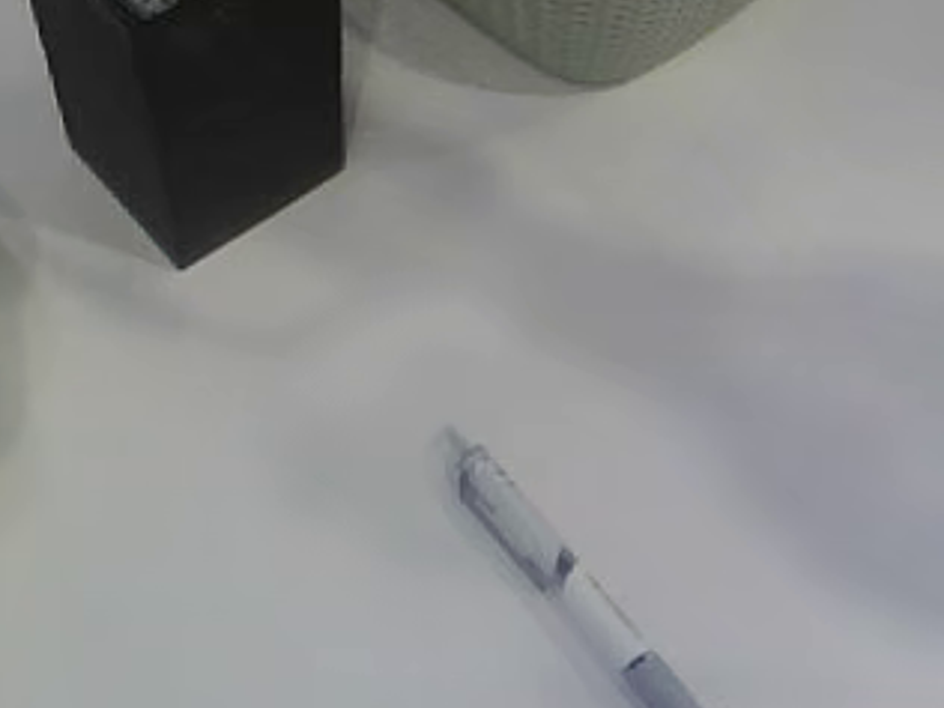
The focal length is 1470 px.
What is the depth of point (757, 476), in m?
0.457
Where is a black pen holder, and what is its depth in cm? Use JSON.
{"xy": [204, 106], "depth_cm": 44.8}
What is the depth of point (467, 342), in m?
0.485
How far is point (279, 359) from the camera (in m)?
0.487
